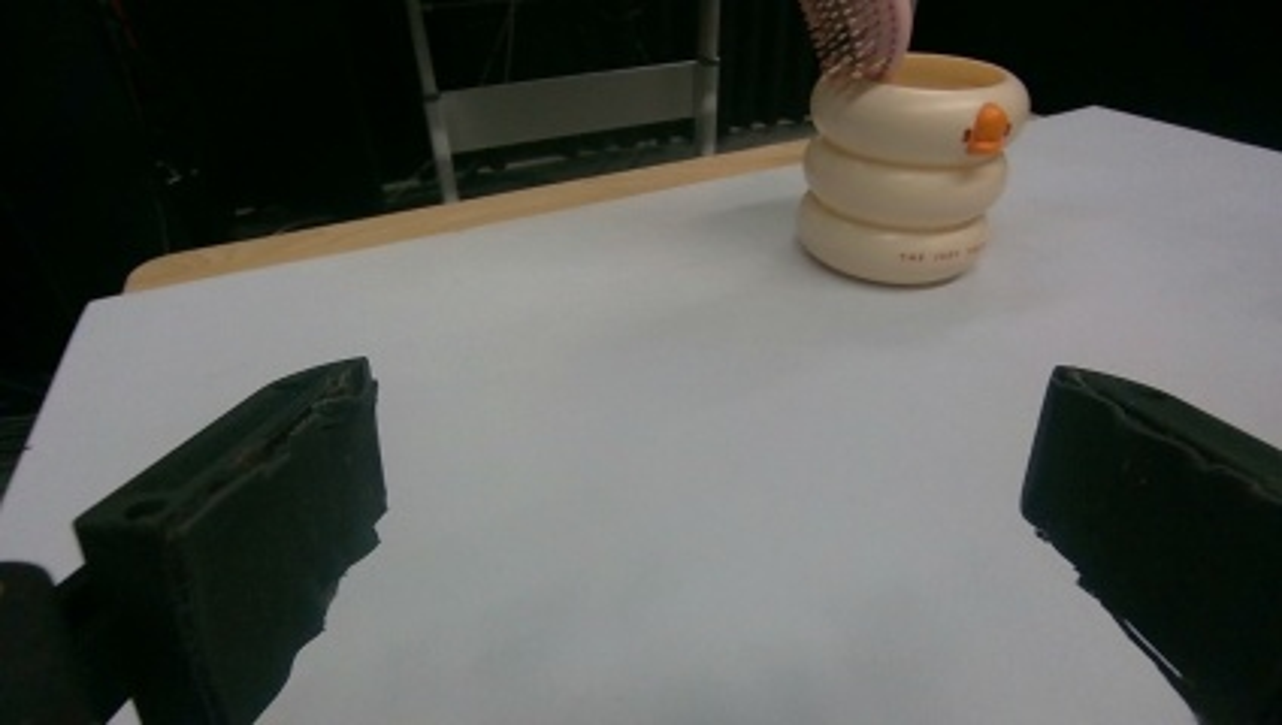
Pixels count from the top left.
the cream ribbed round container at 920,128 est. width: 0.099 metres
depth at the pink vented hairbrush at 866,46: 0.290 metres
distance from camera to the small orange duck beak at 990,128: 0.292 metres
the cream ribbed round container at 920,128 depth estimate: 0.296 metres
